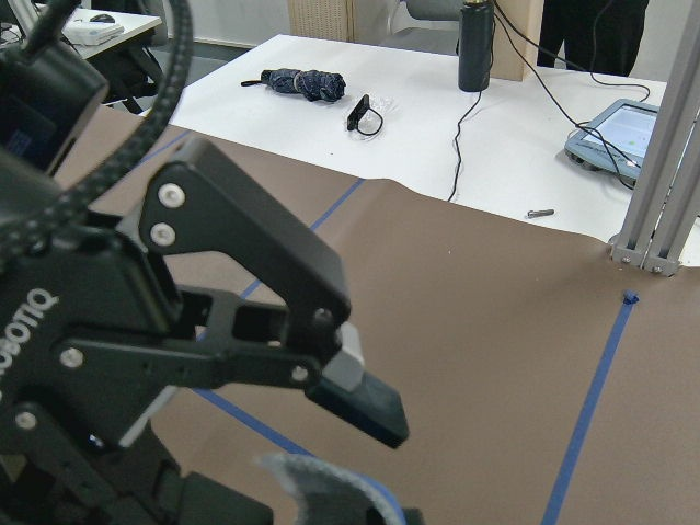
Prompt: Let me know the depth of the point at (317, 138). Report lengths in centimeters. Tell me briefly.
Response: The z-distance from the camera to the point at (317, 138) is 110.2 centimeters.

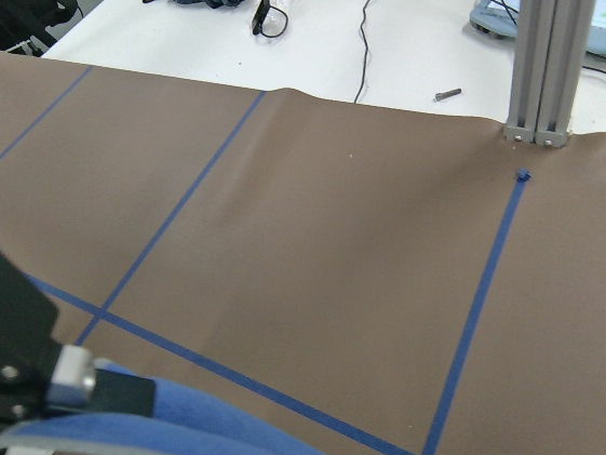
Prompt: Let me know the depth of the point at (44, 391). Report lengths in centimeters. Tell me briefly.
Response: The z-distance from the camera to the point at (44, 391) is 22.7 centimeters.

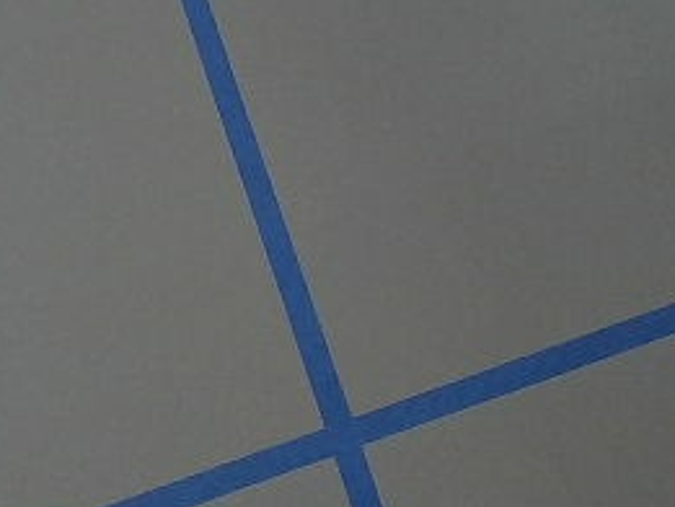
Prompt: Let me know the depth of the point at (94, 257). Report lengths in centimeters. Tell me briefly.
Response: The z-distance from the camera to the point at (94, 257) is 44.2 centimeters.

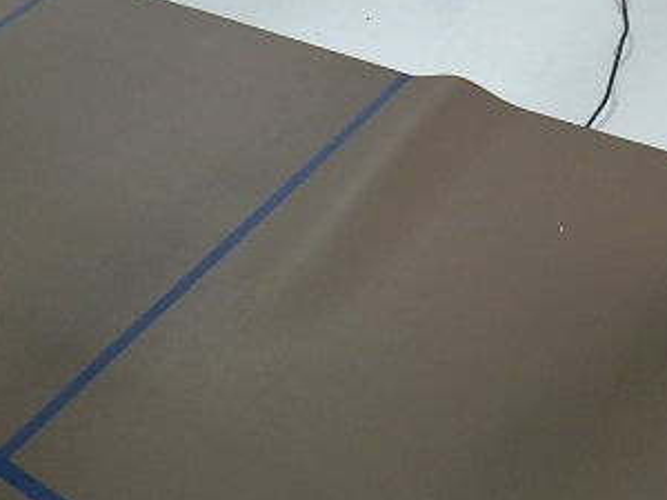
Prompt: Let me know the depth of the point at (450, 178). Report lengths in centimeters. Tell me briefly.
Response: The z-distance from the camera to the point at (450, 178) is 69.3 centimeters.

